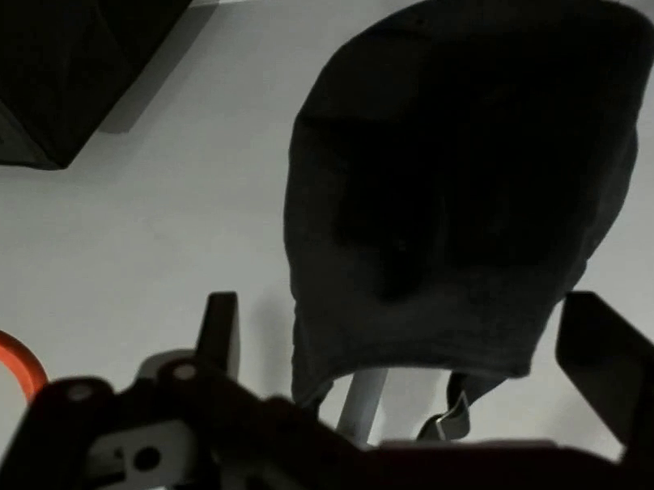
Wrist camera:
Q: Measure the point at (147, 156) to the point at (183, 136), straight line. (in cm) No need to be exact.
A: 8 centimetres.
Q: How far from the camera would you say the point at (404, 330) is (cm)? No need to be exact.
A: 19 centimetres.
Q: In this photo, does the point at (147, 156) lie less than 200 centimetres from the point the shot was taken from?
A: Yes.
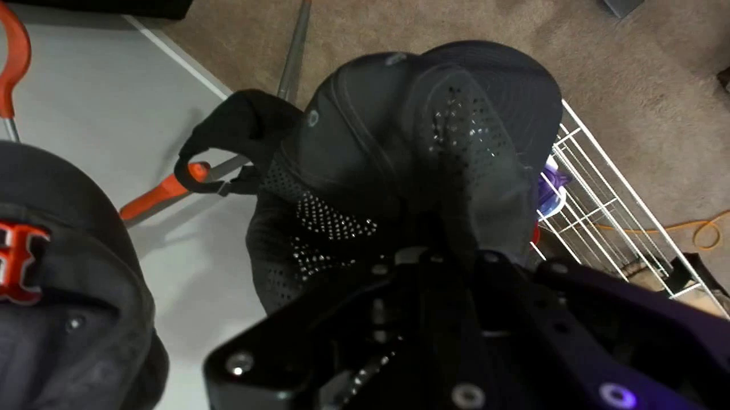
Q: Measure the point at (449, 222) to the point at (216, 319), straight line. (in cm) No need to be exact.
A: 79 centimetres.
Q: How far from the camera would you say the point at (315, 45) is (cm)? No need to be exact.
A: 148 centimetres.
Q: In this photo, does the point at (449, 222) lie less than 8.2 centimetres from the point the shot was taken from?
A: No.
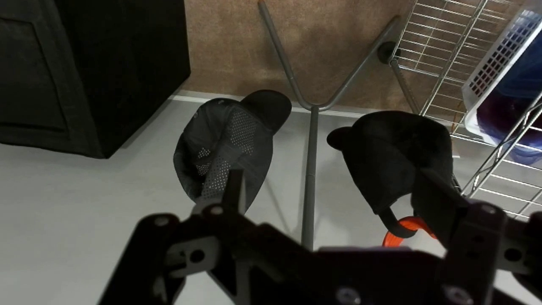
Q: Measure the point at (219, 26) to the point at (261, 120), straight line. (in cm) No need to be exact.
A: 108 centimetres.
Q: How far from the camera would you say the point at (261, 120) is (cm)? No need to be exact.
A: 46 centimetres.
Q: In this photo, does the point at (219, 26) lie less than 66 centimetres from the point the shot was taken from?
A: No.
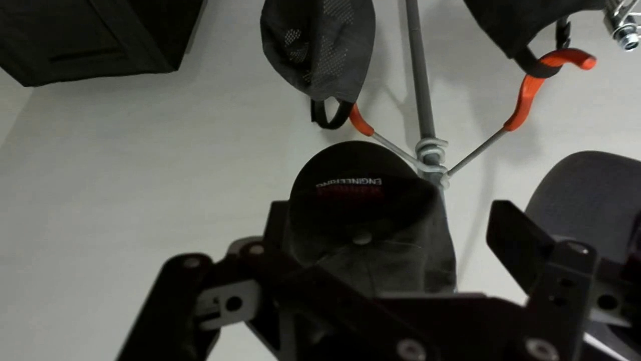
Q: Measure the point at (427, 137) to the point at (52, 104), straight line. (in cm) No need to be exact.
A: 119 centimetres.
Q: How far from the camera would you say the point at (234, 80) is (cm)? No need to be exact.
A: 109 centimetres.
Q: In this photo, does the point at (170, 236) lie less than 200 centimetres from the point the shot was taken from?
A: Yes.
